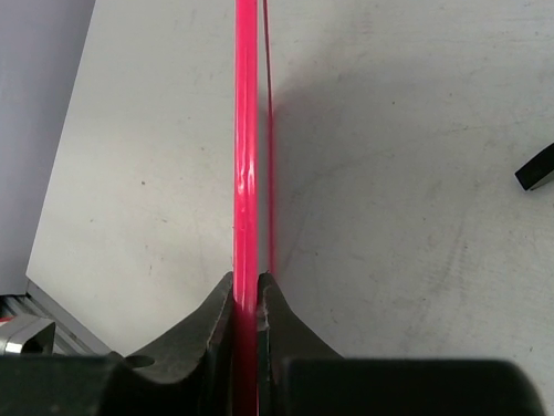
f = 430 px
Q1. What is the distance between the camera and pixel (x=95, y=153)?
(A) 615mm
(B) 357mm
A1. A

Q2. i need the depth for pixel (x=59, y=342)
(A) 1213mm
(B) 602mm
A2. B

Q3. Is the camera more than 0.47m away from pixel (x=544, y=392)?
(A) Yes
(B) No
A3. B

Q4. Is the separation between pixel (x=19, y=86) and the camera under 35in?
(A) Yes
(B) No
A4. A

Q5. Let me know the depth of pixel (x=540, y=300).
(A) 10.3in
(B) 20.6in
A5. A

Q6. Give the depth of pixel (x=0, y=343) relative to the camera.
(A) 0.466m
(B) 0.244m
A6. B

